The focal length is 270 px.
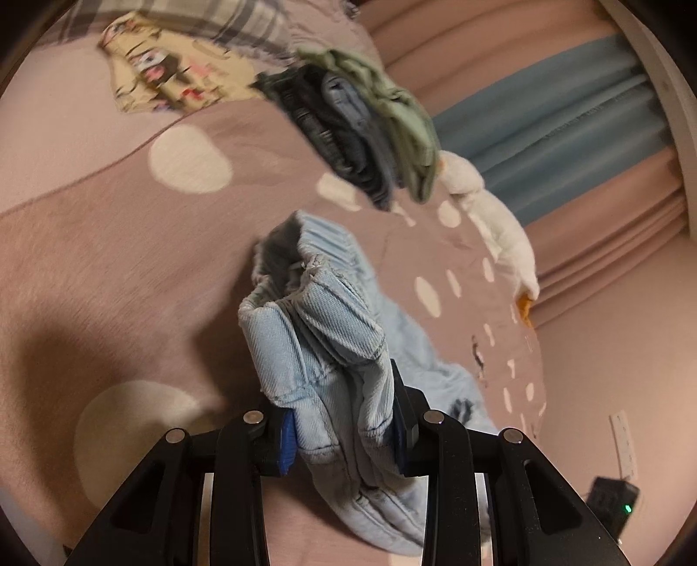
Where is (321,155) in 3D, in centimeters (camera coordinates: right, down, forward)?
(-3.1, -17.6, 29.6)

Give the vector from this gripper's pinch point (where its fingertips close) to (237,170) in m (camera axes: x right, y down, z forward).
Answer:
(-0.084, -0.133, 0.045)

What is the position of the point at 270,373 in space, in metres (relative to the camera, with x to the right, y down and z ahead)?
(-0.026, 0.026, 0.086)

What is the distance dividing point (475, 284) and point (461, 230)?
0.443 feet

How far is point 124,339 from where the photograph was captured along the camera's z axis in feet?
0.272

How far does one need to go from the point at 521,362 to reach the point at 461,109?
114.2cm

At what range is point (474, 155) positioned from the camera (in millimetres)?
1076

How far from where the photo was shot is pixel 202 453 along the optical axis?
63mm

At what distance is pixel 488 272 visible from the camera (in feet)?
2.057

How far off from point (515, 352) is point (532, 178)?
0.940 metres

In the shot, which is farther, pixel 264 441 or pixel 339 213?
pixel 339 213

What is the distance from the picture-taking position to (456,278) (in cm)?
55.4

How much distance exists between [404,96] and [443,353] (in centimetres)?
33.3

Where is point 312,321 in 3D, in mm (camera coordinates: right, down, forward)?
(-11, 8, 87)

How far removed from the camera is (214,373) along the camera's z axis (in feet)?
0.366

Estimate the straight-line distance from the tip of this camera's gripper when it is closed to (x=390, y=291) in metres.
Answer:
0.171

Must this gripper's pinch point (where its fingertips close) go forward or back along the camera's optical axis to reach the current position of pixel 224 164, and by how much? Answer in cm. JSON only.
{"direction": "forward", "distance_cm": 3.6}

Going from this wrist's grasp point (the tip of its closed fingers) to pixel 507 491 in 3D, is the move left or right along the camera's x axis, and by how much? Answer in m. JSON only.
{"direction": "right", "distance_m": 0.044}

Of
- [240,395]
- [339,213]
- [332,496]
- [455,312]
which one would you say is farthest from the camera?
[455,312]

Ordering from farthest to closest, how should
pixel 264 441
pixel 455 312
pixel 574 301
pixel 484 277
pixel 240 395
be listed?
pixel 574 301, pixel 484 277, pixel 455 312, pixel 240 395, pixel 264 441

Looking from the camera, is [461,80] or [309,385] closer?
[309,385]

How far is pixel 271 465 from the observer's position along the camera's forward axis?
0.064 m

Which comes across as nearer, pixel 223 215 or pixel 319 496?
pixel 319 496

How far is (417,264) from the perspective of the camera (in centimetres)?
39.5

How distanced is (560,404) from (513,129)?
1.458m

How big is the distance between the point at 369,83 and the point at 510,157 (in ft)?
3.870

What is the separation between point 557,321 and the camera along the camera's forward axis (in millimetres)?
1386
